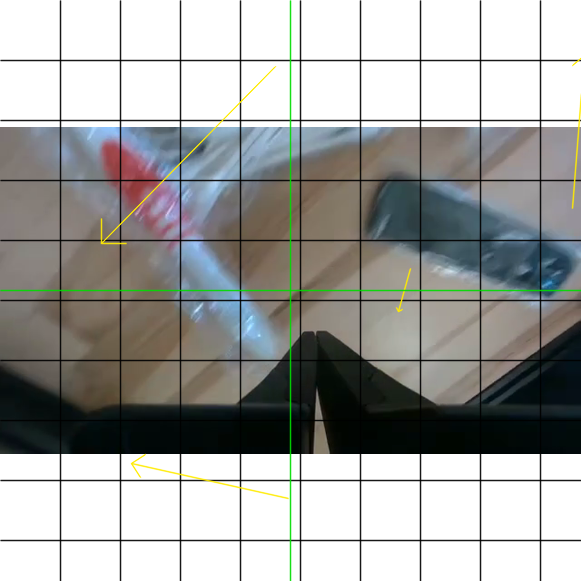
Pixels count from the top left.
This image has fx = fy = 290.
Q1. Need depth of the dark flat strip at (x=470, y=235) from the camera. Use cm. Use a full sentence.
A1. The dark flat strip at (x=470, y=235) is at a depth of 14 cm.

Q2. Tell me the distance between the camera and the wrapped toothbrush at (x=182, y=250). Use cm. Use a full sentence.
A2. From where the picture was taken, the wrapped toothbrush at (x=182, y=250) is about 12 cm away.

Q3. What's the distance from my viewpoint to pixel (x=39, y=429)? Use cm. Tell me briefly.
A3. Pixel (x=39, y=429) appears at a camera distance of 12 cm.

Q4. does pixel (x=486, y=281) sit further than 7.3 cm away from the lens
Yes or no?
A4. Yes.

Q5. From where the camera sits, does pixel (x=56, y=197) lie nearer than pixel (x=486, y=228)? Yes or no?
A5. Yes.

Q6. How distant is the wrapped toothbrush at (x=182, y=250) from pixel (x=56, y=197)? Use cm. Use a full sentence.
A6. Measured in 3D, the distance from pixel (x=56, y=197) to the wrapped toothbrush at (x=182, y=250) is 5 cm.

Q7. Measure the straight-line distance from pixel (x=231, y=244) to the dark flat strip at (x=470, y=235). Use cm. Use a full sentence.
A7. distance from pixel (x=231, y=244) to the dark flat strip at (x=470, y=235) is roughly 12 cm

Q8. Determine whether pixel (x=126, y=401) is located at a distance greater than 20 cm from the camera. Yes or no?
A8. No.

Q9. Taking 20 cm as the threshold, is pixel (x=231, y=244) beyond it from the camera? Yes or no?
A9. No.

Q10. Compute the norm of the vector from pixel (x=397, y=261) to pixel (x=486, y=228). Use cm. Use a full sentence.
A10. The segment joining pixel (x=397, y=261) and pixel (x=486, y=228) has a length of 5 cm.

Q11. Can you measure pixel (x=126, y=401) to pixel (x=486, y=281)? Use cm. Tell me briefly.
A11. The 3D distance between pixel (x=126, y=401) and pixel (x=486, y=281) comes to 20 cm.

